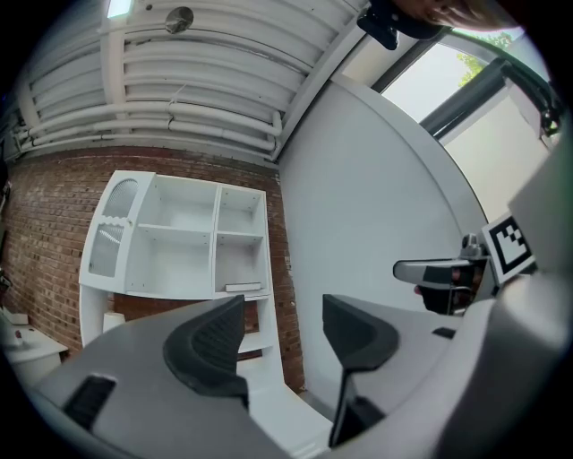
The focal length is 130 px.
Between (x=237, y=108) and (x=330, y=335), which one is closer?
(x=330, y=335)

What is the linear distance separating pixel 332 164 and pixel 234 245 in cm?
83.7

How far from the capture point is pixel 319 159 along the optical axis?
933mm

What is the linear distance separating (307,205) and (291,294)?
2.333ft

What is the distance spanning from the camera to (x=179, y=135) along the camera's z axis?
913mm

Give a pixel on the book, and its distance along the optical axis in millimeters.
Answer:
[244,286], 589 millimeters

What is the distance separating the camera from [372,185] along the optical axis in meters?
0.572

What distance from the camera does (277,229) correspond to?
1209 millimetres

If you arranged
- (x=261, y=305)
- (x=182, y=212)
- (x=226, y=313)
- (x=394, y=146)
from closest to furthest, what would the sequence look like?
1. (x=226, y=313)
2. (x=394, y=146)
3. (x=261, y=305)
4. (x=182, y=212)

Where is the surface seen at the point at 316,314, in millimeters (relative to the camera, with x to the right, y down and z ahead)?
(202, 566, 793)

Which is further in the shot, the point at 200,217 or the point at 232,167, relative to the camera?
the point at 232,167

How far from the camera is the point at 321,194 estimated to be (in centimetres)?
88.3

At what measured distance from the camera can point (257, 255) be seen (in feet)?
2.747

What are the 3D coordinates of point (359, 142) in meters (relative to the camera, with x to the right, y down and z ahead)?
(0.414, -0.481, 0.632)

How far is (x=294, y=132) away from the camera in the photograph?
4.324 ft

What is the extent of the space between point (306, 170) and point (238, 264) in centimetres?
89.2

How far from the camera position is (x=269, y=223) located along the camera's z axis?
1.197 metres

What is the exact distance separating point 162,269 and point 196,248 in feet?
0.814
